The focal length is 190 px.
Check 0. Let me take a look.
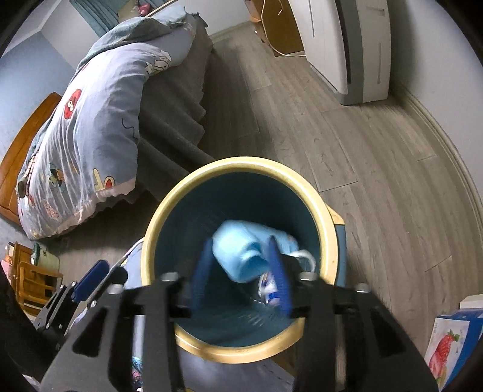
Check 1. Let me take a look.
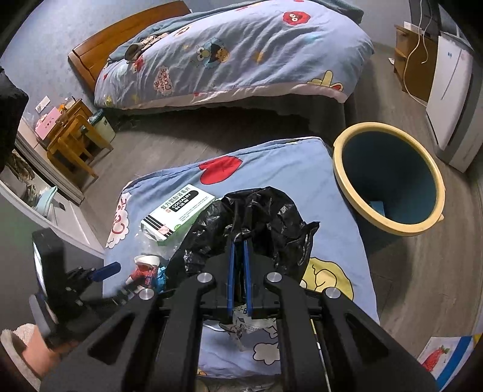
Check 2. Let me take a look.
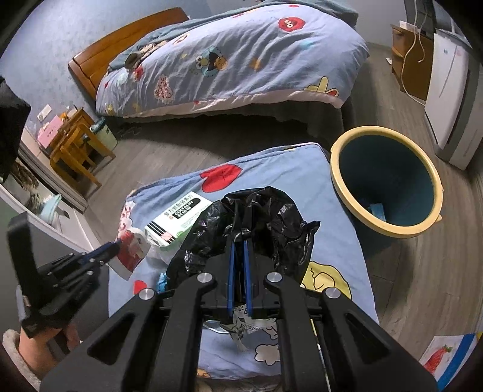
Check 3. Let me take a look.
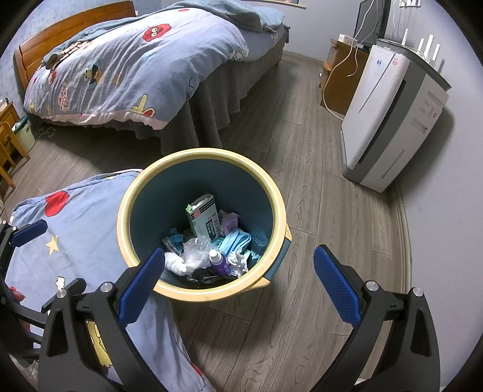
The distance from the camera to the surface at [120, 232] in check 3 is 23.2 centimeters.
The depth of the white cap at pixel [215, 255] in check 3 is 30.6 centimeters.
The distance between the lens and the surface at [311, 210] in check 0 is 18.9 centimeters.
